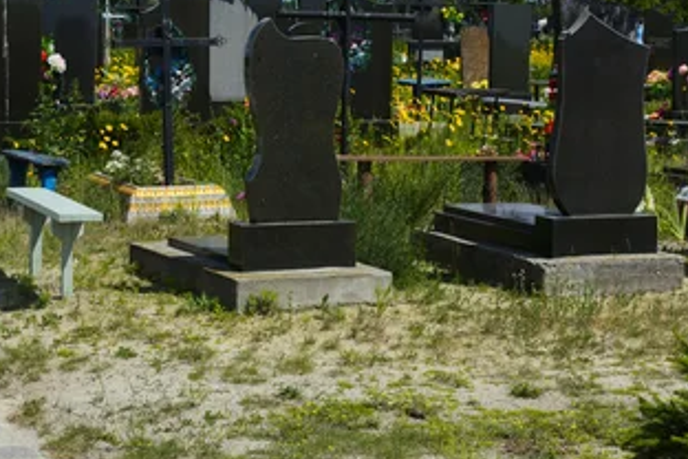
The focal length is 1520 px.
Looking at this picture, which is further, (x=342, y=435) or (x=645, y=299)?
(x=645, y=299)

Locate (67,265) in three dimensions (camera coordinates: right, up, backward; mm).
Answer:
(-1704, -225, -9296)

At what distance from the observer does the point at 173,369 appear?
7549 mm

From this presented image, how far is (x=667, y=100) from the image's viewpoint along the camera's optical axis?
25357 mm

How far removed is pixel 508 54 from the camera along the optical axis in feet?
74.0

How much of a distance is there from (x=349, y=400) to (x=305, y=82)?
3.07m

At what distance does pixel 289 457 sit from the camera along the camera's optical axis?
6.02 meters

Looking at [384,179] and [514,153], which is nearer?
[384,179]

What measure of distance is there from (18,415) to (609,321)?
11.7 feet

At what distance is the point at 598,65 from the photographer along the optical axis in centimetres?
1005

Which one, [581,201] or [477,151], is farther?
[477,151]

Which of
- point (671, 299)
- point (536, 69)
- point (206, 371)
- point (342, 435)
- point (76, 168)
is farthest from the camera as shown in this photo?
point (536, 69)

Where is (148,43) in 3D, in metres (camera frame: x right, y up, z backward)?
(-1.70, 1.62, -13.11)

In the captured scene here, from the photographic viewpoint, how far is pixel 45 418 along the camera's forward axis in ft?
22.7

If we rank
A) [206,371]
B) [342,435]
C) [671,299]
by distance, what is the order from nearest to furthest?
[342,435] → [206,371] → [671,299]

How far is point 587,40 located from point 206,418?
4557 millimetres

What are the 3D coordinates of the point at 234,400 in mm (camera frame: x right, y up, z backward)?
(-499, -781, -6942)

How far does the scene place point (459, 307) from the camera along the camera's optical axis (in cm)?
919

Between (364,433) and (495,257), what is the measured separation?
4.11 metres

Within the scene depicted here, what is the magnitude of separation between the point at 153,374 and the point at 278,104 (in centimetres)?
249

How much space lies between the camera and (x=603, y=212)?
10159 mm

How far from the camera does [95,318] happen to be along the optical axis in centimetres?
880

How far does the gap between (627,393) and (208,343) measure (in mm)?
2357
